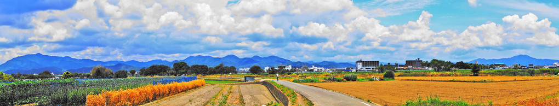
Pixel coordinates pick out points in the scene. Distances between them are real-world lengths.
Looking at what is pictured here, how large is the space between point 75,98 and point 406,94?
82.5ft

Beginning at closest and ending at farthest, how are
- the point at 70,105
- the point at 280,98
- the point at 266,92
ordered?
the point at 70,105 < the point at 280,98 < the point at 266,92

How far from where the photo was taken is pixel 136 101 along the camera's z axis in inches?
923

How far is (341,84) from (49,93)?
118 ft

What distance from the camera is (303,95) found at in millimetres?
25906

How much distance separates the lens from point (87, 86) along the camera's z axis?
25891 mm

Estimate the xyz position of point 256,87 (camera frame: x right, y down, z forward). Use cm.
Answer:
(-340, 520, 4956)

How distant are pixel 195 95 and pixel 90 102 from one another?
15004 mm

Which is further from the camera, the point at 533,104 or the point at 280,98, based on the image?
the point at 280,98

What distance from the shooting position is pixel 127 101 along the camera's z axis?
72.7 ft

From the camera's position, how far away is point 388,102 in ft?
71.3

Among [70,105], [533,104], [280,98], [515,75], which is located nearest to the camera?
[533,104]

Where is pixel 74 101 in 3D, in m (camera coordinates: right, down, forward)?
(-13.15, 3.14, 21.23)

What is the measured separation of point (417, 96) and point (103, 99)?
22.2 metres

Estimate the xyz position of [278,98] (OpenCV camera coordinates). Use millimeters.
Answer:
(-73, 4085, 29594)

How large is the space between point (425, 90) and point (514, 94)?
7.73 meters

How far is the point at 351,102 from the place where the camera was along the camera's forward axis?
19875 millimetres

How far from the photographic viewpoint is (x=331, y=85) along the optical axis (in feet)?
149

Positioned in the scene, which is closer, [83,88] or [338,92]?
[83,88]

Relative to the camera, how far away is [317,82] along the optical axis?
5625cm

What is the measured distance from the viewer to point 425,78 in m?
64.9

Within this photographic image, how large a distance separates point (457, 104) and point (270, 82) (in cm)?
3309

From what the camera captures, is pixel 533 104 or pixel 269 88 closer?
pixel 533 104
